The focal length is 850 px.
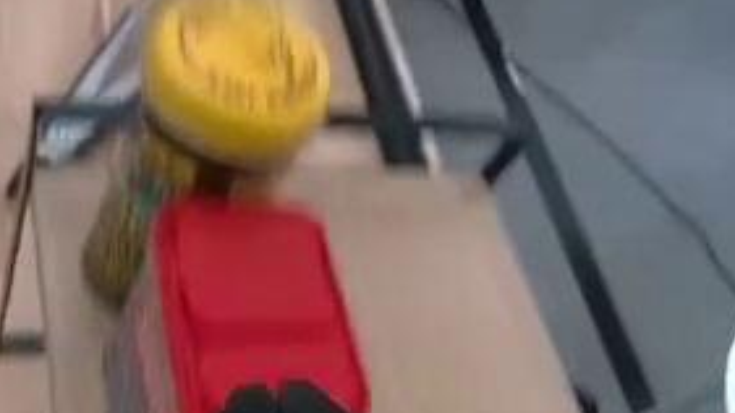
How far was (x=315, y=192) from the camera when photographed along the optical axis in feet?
1.14

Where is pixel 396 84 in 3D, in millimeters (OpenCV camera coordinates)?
(17, -83, 616)

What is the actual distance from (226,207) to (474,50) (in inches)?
79.27

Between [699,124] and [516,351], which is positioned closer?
[516,351]

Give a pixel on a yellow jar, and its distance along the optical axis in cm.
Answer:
(236, 66), 21.3 cm

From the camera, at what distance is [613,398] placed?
172.1 cm

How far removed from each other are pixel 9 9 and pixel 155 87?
15.09 inches

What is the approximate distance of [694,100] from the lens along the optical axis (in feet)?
7.99

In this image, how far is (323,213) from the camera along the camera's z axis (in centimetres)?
34.3

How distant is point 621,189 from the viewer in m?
2.10

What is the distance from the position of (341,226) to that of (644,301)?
1685mm

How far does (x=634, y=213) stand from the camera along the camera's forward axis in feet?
6.78

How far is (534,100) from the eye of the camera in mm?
2159

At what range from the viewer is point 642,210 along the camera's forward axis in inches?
82.06

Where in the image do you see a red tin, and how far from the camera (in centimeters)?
[257,314], 20.5 centimeters

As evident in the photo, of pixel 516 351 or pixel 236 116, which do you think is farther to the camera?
pixel 516 351

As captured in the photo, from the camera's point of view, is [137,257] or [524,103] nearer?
[137,257]

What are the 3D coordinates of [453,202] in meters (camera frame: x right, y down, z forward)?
(0.035, -0.001, 0.379)

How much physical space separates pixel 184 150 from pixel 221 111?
16 mm
